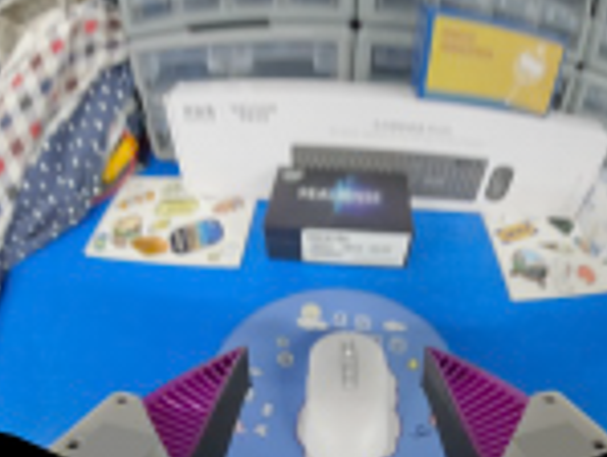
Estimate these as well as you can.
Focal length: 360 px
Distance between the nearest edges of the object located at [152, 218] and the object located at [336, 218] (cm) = 3
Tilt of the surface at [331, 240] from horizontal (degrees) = 87
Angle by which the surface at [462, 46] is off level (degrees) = 88
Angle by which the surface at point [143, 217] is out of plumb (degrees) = 89
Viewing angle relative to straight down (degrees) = 44
